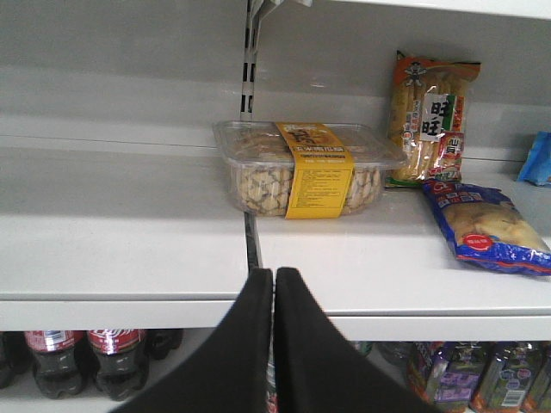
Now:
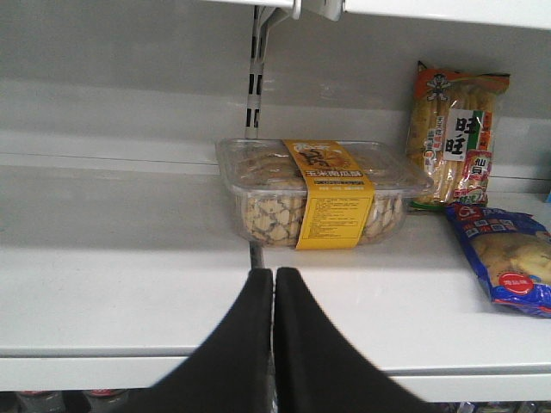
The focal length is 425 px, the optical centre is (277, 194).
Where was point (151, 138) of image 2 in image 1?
[153, 123]
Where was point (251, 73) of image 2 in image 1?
[245, 62]
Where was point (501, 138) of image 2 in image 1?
[475, 122]
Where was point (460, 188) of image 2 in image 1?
[435, 166]
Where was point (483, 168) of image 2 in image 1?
[456, 147]
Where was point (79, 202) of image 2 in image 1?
[89, 179]
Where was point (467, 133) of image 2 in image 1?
[441, 116]
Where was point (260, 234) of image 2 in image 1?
[253, 204]
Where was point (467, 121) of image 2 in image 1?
[442, 105]
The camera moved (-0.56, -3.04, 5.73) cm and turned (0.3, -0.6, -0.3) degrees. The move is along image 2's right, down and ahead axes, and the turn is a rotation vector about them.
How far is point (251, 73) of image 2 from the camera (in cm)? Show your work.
Same point in image 1: (245, 62)
Lens distortion: small
Corrected for the turn = (245, 62) rotated by (-0.3, 0.6, 0.3) degrees = (250, 64)
Shift in y = 64 − 73 = -9 px, too small to triangulate
Depth ≈ 60.8 cm
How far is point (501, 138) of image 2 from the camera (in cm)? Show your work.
Same point in image 1: (475, 122)
Lens distortion: small
Corrected for the turn = (475, 122) rotated by (-0.3, 0.6, 0.3) degrees = (481, 125)
Shift in x = 481 − 501 = -20 px
Pixels from centre = 481 − 277 = 204 px
Depth = (focal length × move right − pixels from centre × move ahead) / shift = (425 × (-0.56) − 204 × 5.73) / (-20) = (-238 − 1168.92) / (-20) = -1406.92 / (-20) = 70.3 cm
